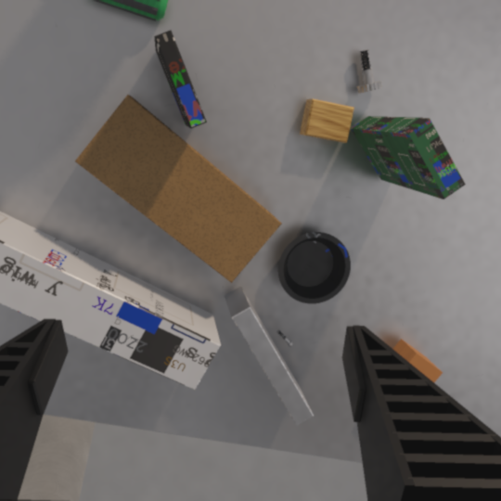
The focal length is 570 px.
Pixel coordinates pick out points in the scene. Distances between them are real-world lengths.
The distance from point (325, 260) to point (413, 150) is 14 cm.
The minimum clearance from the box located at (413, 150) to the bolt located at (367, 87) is 2 cm.
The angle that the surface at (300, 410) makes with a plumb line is 90 degrees.
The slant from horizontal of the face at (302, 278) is 0 degrees.
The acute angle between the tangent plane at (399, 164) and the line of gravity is 0 degrees.
